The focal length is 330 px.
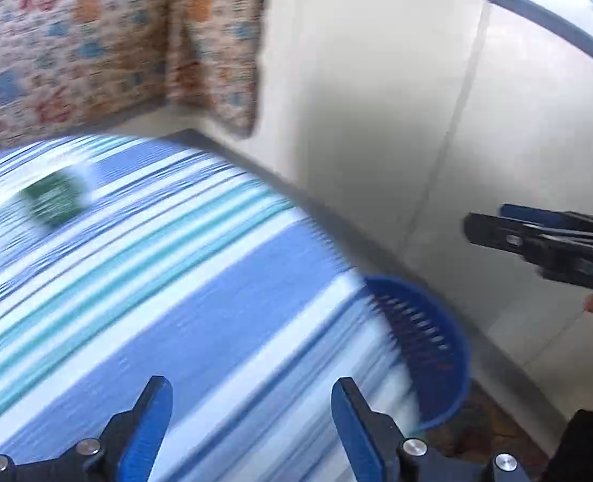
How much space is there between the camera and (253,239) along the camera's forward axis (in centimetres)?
19.4

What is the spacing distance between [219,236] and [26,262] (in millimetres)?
122

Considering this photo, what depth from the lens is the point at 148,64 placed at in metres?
0.846

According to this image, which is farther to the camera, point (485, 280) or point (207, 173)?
point (485, 280)

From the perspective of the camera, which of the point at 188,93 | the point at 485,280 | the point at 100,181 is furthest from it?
the point at 188,93

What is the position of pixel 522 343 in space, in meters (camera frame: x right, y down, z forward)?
(0.512, 0.197, 0.579)

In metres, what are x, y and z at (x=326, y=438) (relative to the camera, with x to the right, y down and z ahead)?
(0.014, 0.075, 0.112)

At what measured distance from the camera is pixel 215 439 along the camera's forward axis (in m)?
0.103

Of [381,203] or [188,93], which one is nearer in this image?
[381,203]

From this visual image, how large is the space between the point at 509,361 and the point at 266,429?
74.8 cm

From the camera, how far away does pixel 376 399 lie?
0.128 m

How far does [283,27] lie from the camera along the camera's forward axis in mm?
685

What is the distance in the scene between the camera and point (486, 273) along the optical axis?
1.984 feet

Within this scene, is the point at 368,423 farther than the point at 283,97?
No

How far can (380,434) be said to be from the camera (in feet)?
0.249

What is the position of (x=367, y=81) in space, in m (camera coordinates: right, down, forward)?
(0.154, -0.334, 0.623)

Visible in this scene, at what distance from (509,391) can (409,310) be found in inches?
17.31

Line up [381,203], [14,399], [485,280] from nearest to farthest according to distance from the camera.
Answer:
[14,399]
[485,280]
[381,203]

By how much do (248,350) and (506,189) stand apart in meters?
0.576

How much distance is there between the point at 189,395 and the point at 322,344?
0.064 meters

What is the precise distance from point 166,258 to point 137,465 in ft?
0.400

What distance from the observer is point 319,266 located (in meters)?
0.186

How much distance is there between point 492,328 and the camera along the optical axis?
631 mm
